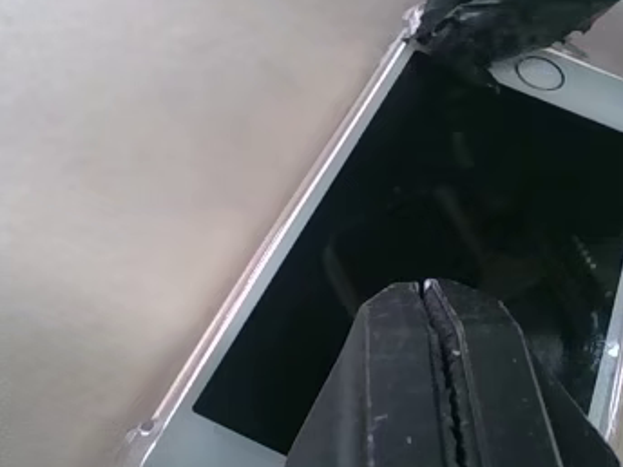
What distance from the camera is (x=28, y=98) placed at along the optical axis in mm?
126

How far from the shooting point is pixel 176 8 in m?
0.144

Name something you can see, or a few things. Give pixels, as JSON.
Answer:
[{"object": "white smartphone", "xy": [450, 223]}]

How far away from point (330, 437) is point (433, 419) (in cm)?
1.1

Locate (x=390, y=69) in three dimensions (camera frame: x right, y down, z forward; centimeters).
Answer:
(1.5, -3.2, 14.0)

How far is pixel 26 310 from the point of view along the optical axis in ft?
0.338

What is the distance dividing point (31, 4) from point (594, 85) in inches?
4.36

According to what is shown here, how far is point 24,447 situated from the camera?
3.60 inches

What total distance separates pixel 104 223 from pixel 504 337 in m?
0.067

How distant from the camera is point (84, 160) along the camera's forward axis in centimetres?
12.0

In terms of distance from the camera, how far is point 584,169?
129mm

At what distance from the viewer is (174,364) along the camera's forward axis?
101mm

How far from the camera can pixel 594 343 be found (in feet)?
0.355

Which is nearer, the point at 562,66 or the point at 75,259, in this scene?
the point at 75,259

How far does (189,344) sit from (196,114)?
0.145ft

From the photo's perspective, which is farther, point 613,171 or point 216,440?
point 613,171

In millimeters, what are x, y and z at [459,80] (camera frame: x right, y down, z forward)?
(29, -30, 139)
